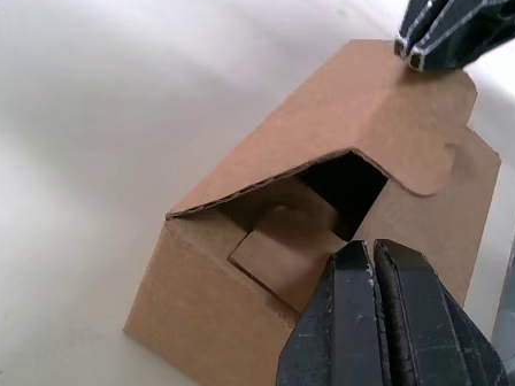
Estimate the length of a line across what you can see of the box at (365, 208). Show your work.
Real size ~ 10.9 cm
Edge pixels: (190, 376), (471, 108)
Size in pixels = sqrt((471 - 190)**2 + (376 - 108)**2) = 388 px
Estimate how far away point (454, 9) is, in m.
0.102
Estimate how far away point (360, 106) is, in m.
0.107
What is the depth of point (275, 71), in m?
0.234
